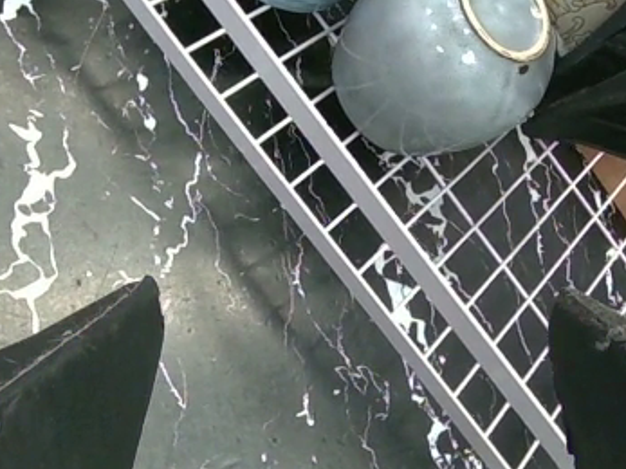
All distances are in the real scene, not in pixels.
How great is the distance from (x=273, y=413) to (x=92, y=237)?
0.12 meters

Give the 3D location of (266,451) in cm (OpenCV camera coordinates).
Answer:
(-2.2, 10.4, 34.4)

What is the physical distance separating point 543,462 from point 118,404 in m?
0.36

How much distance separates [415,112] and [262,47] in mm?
82

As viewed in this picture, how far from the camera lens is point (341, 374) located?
37.2 centimetres

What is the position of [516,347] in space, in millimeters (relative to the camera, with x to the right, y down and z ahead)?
(126, 70, 432)

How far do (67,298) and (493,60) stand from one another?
212 millimetres

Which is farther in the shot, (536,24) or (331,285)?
(331,285)

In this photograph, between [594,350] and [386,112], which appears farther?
[386,112]

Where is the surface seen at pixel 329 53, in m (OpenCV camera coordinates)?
(0.010, -0.107, 0.416)

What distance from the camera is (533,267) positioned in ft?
1.49

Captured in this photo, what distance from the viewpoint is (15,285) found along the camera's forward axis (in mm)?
311

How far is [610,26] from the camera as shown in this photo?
1.011ft

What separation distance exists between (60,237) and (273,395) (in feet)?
0.41

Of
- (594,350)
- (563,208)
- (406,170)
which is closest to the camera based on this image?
(594,350)

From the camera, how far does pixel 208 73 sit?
0.38m

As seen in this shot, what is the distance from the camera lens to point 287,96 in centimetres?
27.3

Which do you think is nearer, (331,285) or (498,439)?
(331,285)

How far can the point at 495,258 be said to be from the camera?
1.443 feet

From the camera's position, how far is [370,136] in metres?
0.35

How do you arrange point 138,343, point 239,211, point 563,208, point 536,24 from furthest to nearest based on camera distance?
point 563,208, point 239,211, point 536,24, point 138,343

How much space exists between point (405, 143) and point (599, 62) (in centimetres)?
9.9

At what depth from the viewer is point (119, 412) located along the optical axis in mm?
129
